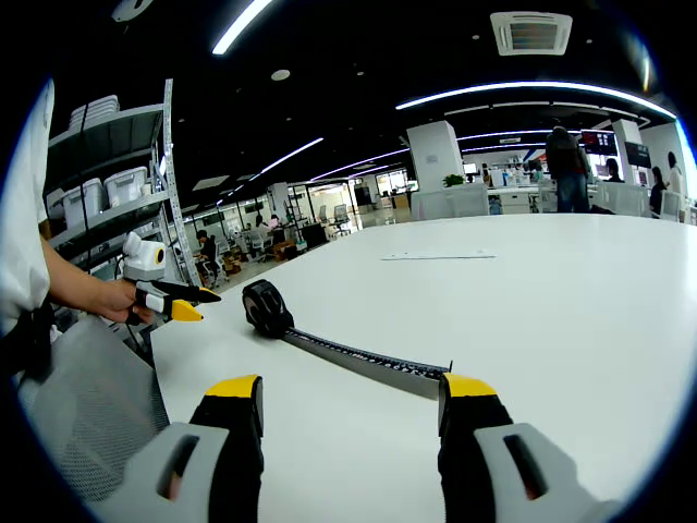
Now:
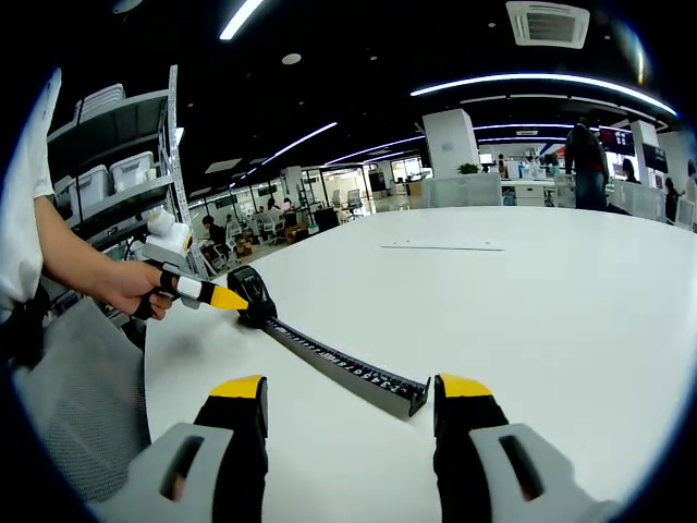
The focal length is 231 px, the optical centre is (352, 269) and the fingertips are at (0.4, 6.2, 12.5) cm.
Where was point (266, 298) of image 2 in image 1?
[283, 309]
